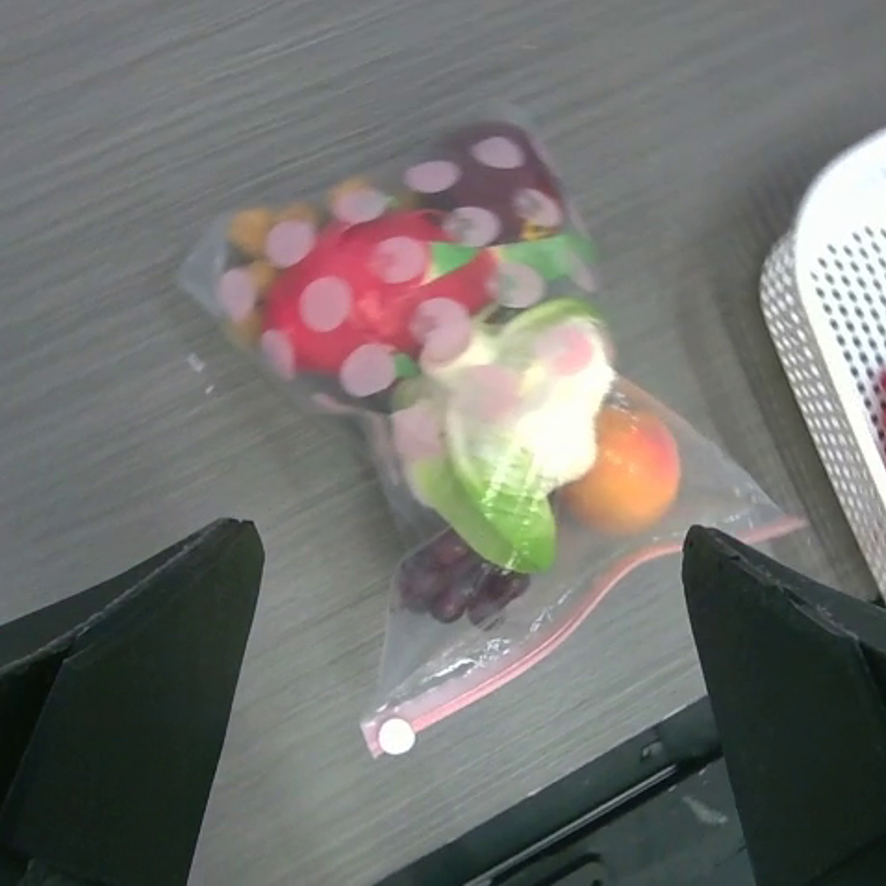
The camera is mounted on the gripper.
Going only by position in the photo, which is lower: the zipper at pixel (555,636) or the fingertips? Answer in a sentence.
The zipper at pixel (555,636) is lower in the photo.
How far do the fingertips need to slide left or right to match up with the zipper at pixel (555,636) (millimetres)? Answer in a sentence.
Lining my fingers up with the zipper at pixel (555,636) takes a sideways move of 38 mm right.
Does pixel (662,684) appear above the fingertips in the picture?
No.
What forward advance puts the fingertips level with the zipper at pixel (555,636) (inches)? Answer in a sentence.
For the fingertips to be even with the zipper at pixel (555,636), the arm must advance 2.9 in.
